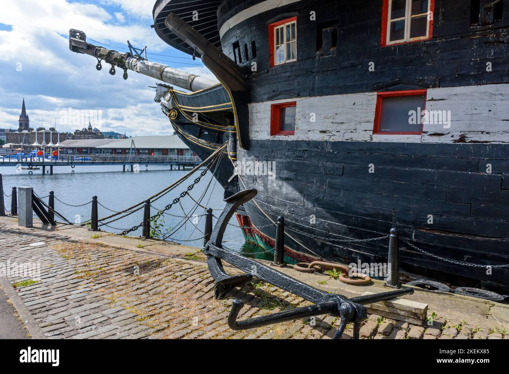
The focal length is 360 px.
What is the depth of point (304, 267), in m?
5.938
